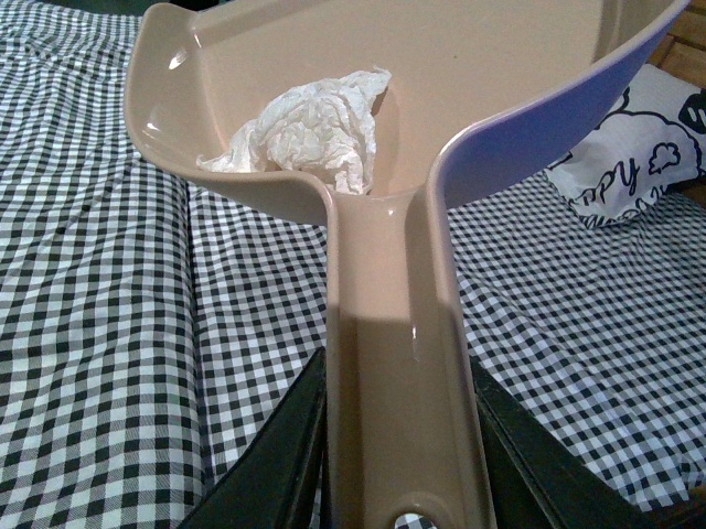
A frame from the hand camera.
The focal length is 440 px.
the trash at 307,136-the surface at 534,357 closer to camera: the trash at 307,136
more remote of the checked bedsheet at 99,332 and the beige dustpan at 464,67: the checked bedsheet
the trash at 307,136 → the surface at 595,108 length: 10.5 centimeters
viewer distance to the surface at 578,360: 54.5 centimeters
